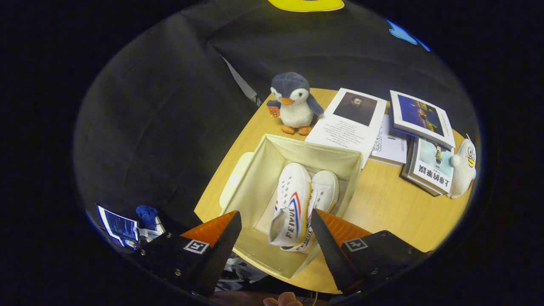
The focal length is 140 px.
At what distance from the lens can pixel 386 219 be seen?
9.21 inches

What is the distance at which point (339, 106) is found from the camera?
36.7 cm

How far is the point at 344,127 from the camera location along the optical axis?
329 millimetres

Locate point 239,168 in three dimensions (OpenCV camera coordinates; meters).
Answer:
(-0.137, 0.041, 0.496)

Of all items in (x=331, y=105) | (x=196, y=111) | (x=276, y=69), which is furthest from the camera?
(x=196, y=111)

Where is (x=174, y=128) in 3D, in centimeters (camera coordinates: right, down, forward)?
(-59.5, -19.5, 63.0)

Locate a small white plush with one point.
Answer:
(463, 167)

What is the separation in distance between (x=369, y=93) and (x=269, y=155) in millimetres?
545

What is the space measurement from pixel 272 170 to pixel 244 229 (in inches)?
7.70

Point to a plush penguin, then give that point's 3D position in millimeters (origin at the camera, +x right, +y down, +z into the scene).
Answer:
(294, 103), at (46, -166, 340)

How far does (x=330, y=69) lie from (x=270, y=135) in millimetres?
486

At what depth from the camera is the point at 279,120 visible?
550 millimetres

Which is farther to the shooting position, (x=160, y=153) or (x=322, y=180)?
(x=160, y=153)

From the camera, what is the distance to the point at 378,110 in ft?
1.002

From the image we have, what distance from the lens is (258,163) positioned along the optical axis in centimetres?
28.9

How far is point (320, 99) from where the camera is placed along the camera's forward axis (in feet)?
1.719

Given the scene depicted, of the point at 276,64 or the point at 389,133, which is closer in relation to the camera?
the point at 389,133

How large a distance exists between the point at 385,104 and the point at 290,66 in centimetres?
47.9

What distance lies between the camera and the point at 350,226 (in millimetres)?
94

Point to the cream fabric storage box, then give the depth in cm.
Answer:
(293, 150), 28.0 cm
